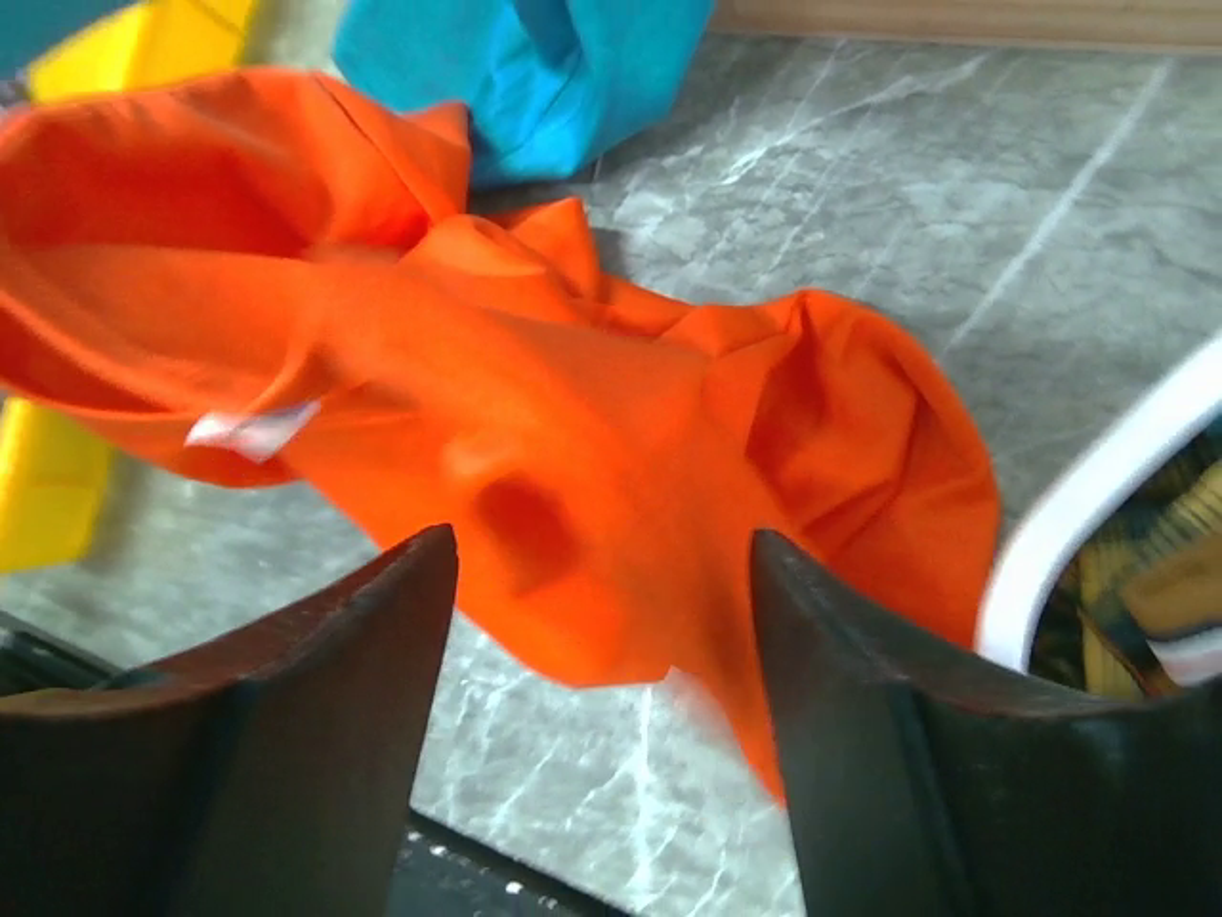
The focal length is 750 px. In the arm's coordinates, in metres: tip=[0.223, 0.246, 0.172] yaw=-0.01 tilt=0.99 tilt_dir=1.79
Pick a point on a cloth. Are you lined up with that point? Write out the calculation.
Cloth: at (319, 234)
Going straight down, the gripper lands at: (750, 528)
Offset right in the image ~ -0.130 m
Offset up in the image ~ 0.103 m
Image right, in the arm's axes = (cos(yaw), sin(yaw)) = (cos(-0.01), sin(-0.01)) = (1.000, -0.010)
Image up, in the arm's axes = (-sin(yaw), cos(yaw)) = (0.010, 1.000)
Move = offset right * image right + offset up * image up = -0.130 * (1.000, -0.010) + 0.103 * (0.010, 1.000) = (-0.129, 0.104) m
New position = tip + move = (0.223, 0.246) + (-0.129, 0.104) = (0.094, 0.350) m
Distance to move = sqrt((-0.129)**2 + 0.104**2) = 0.166 m
Lined up (within 0.02 m)? 0.166 >= 0.02, so no
